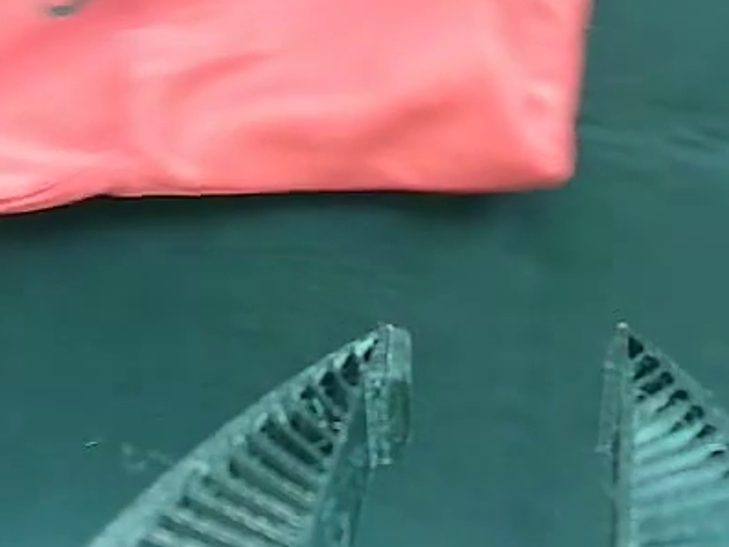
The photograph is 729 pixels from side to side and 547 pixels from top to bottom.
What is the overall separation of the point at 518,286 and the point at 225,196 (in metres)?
0.109

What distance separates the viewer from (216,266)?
0.961ft

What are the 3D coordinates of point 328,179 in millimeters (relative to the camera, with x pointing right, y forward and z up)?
(-13, 293, 33)

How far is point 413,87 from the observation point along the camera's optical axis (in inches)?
11.14

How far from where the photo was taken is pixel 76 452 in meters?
0.291

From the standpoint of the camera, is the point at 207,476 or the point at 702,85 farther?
the point at 702,85

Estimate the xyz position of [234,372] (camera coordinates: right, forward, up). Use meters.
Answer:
(-0.044, 0.294, -0.034)

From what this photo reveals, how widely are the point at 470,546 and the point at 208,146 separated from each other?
0.167 meters

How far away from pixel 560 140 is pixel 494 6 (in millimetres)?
53

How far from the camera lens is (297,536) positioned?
3.60 inches

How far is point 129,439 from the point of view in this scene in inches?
11.51

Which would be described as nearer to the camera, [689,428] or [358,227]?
[689,428]

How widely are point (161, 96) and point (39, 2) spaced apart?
0.167ft

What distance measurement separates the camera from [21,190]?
281 mm

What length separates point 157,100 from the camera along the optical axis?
0.283 metres

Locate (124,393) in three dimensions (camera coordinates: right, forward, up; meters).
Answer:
(-0.080, 0.292, -0.040)

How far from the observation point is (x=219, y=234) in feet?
0.960

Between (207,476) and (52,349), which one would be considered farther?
(52,349)

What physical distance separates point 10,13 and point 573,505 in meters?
0.259

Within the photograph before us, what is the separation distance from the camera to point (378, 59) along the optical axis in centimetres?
28.6
